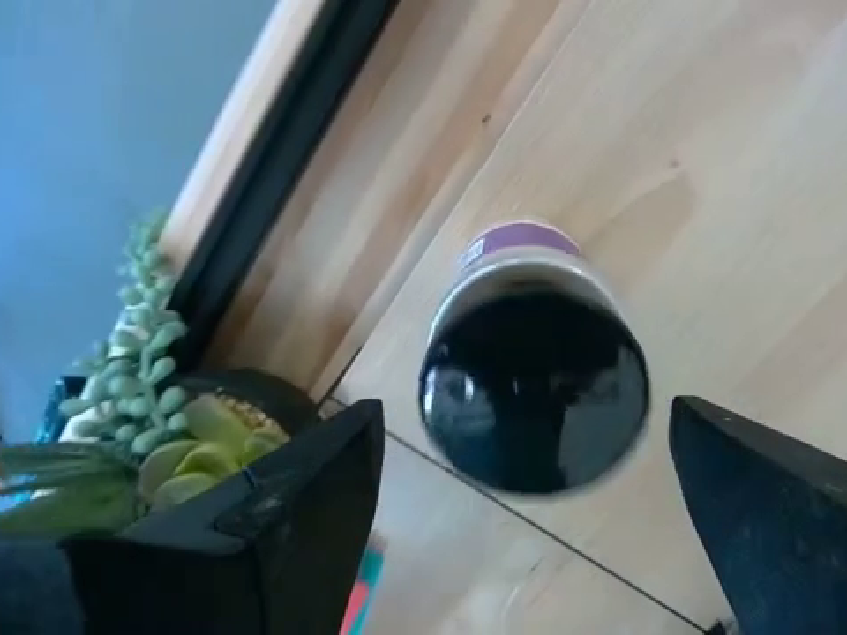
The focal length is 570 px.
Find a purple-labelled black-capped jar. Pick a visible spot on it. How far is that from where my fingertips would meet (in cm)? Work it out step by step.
Where the fingertips would meet: at (524, 422), depth ≈ 11.0 cm
Purple-labelled black-capped jar: at (532, 371), depth ≈ 10.3 cm
Forward = object depth - fingertip depth = 10.3 - 11.0 = -0.7 cm
Right of the fingertips ≈ 0.1 cm
Down from the fingertips ≈ -1.0 cm
Total distance = √(forward² + right² + down²) = √((-0.7)² + 0.1² + (-1.0)²) = 1.2 cm
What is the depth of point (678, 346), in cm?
21.8
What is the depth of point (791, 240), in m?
0.205
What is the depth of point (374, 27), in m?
0.227
